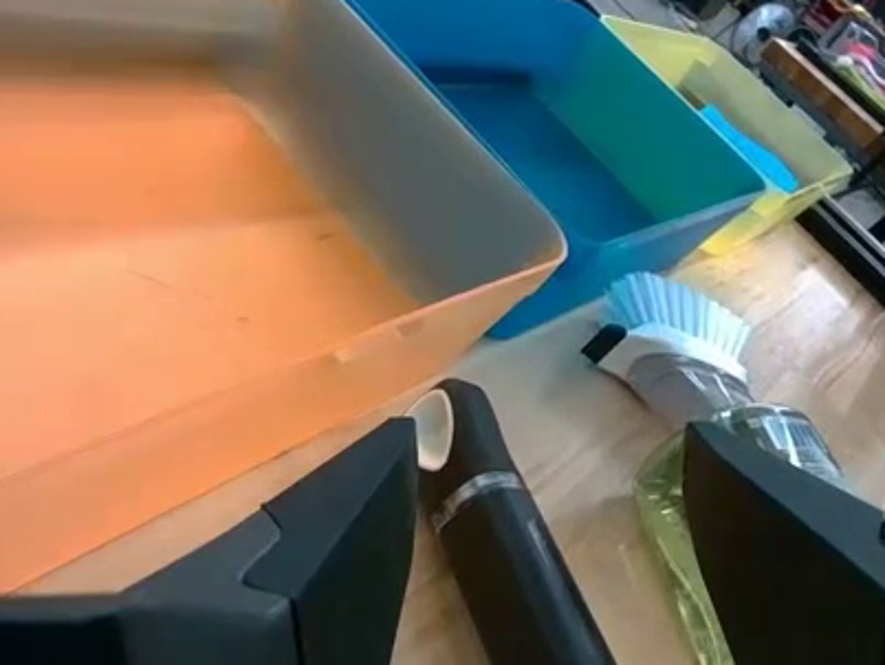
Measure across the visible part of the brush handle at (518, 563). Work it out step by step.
True size ≈ 3.1 cm
Edges: (462, 592), (556, 545)
Apparent size = √((556 - 462)² + (592 - 545)²) = 105 px
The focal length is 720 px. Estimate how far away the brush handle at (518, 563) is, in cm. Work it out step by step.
Distance from the camera = focal length × true size / apparent size = 720 × 3.1 / 105 = 21.3 cm
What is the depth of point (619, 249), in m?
0.30
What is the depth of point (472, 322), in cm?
23.6
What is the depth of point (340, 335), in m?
0.26
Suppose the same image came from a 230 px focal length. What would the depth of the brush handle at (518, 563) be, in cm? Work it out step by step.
Distance from the camera = focal length × true size / apparent size = 230 × 3.1 / 105 = 6.8 cm
